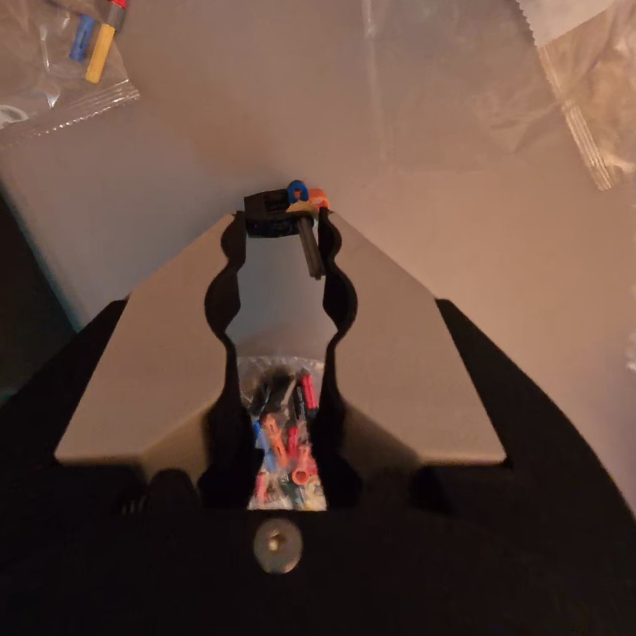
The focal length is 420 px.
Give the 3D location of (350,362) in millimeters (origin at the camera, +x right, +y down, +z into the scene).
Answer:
(6, 7, 82)

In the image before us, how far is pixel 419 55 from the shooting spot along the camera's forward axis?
158 mm

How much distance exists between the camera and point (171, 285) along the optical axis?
0.095 m

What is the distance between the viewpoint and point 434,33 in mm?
156

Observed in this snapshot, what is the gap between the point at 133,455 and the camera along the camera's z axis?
0.211ft

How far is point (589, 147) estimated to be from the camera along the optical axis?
0.581 ft

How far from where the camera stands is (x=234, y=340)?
0.603 ft

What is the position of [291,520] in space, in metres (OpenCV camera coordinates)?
(-0.004, 0.024, 0.057)

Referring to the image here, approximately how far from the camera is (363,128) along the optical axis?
16.4 centimetres

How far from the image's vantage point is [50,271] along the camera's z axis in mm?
165

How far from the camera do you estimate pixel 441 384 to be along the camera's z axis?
3.12 inches

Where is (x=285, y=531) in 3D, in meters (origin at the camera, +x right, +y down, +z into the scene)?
(-0.005, 0.026, 0.056)
